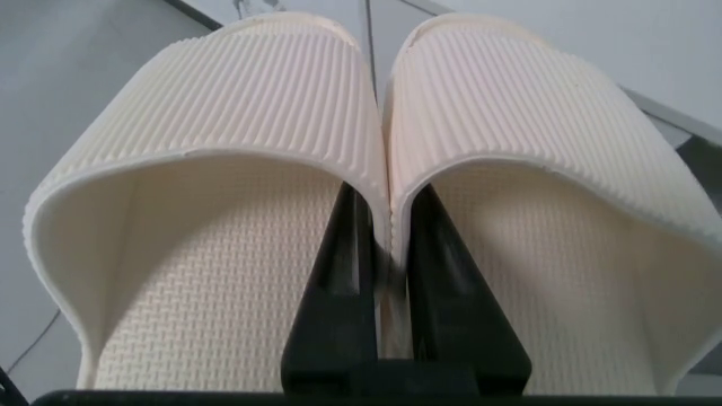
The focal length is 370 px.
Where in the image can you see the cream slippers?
(214, 134)

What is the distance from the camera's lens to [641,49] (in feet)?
0.945

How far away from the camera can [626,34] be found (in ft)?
0.972

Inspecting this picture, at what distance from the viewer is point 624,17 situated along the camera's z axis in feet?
0.993
